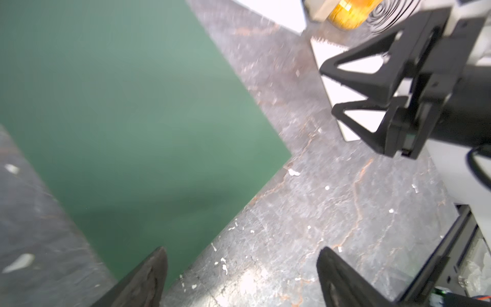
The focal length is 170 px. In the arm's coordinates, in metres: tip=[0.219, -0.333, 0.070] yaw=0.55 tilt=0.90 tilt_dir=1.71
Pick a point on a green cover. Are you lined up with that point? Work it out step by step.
Green cover: pixel (133, 119)
Where the gripper would land if lowered straight down: (211, 240)
Offset right in the picture ~ -0.074 m
Offset up in the picture ~ 0.091 m
Picture right, in the arm's axes = (cos(yaw), sin(yaw)) = (cos(0.55), sin(0.55)) = (0.853, 0.523)
Picture up, in the arm's axes = (-sin(yaw), cos(yaw)) = (-0.523, 0.853)
Move = offset right * picture right + offset up * picture up = -0.074 * (0.853, 0.523) + 0.091 * (-0.523, 0.853) = (-0.111, 0.039) m
New position = tip + move = (0.219, -0.333) + (-0.111, 0.039) = (0.108, -0.294) m
Length of the move = sqrt((-0.111)**2 + 0.039**2) = 0.118 m
Lined up (within 0.02 m)? 0.118 >= 0.02, so no
